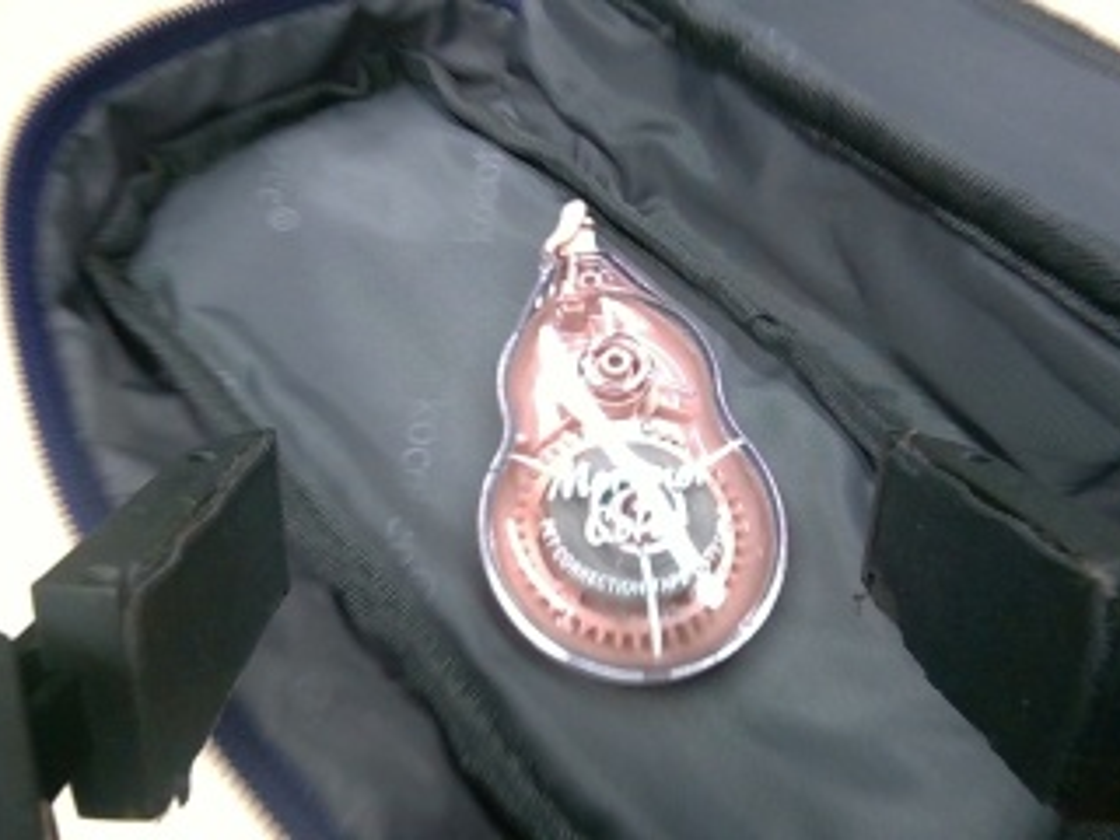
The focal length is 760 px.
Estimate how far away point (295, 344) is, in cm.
15.6
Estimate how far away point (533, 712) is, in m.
0.124
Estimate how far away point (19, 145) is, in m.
0.139
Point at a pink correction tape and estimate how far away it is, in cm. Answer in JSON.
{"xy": [631, 516], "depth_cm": 13.9}
